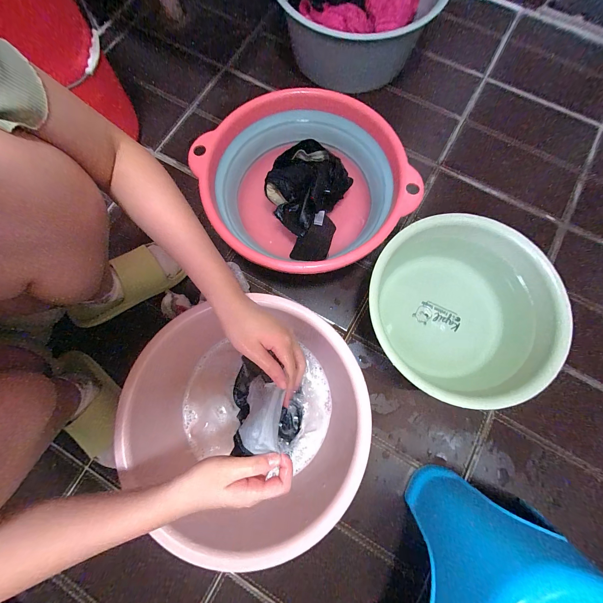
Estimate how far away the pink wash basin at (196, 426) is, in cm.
42.6
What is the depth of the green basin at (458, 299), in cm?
47.1
